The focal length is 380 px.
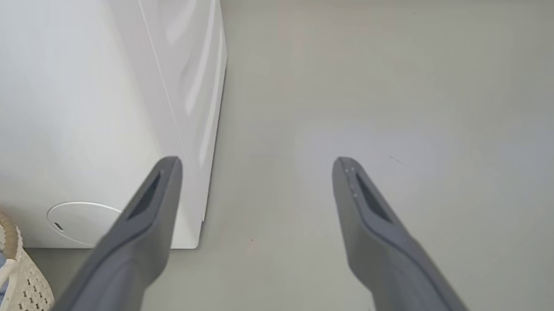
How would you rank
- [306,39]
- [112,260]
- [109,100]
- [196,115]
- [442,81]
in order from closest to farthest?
[112,260] < [109,100] < [196,115] < [442,81] < [306,39]

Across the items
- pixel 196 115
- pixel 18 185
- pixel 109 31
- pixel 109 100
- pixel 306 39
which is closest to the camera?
pixel 109 31

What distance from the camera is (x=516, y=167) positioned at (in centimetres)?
57.1

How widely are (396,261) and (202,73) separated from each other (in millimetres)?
441

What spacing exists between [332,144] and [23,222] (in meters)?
0.421

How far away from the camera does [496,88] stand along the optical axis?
681 millimetres

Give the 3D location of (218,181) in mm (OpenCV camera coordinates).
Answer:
(-84, 38, 556)

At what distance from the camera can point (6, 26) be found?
221mm

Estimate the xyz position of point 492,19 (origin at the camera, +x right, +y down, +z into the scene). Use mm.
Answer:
(455, -287, 822)

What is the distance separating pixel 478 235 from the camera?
505 millimetres

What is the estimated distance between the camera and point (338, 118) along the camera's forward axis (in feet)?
2.102

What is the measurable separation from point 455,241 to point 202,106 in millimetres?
352

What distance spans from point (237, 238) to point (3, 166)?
0.908 ft

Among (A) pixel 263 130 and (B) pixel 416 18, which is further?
(B) pixel 416 18

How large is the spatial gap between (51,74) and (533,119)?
67.4 cm

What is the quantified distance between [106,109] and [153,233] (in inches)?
9.13

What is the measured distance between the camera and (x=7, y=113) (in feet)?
0.928

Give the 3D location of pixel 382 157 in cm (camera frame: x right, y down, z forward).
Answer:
(15.3, 0.3, 58.6)

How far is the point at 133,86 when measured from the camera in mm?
264

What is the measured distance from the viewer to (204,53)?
0.493 m

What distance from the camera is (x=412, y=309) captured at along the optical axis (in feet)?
0.228

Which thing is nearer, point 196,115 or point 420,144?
point 196,115

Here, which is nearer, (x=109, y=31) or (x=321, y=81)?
(x=109, y=31)
